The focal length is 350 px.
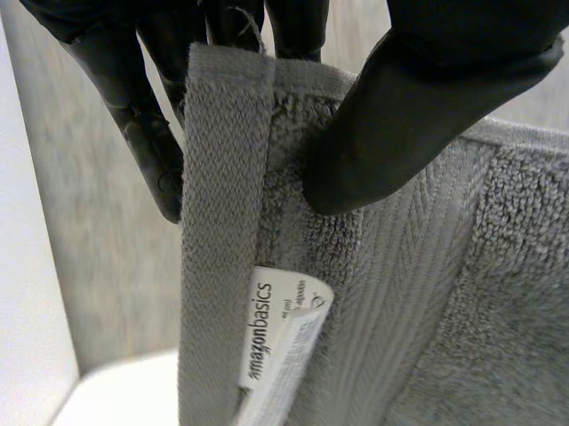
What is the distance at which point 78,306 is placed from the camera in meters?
0.619

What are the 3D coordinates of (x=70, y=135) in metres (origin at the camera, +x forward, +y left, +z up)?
(0.588, 0.364, 0.137)

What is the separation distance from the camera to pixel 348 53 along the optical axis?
26.61 inches

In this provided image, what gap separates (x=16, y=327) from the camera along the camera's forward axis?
0.465 m

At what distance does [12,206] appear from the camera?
50.1 centimetres

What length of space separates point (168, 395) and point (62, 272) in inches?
11.24

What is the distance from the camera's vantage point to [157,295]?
0.646 m

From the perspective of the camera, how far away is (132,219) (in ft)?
2.045

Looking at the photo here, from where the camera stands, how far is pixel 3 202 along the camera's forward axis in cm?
47.9

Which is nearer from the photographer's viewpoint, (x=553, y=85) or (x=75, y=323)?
(x=75, y=323)

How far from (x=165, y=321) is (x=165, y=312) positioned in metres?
0.017

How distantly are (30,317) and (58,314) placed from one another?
0.078m

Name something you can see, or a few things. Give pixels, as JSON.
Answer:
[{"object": "white label", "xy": [280, 337]}]

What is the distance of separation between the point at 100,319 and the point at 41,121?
14.07 inches

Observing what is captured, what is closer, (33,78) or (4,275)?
(4,275)

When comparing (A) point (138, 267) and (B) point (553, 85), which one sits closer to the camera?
(A) point (138, 267)

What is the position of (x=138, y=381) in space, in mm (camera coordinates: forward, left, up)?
(579, 246, -277)

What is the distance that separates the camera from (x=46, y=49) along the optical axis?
56.5cm
